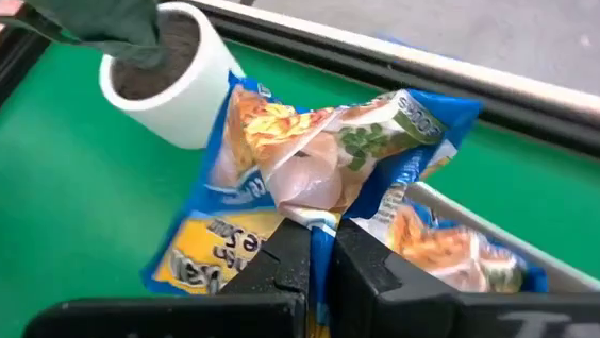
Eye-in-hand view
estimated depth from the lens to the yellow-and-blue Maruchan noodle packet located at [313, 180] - 9.5 cm.
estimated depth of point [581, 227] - 21.4 cm.
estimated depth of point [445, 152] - 10.0 cm.
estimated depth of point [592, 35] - 104.6 cm.
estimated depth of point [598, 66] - 100.8 cm.
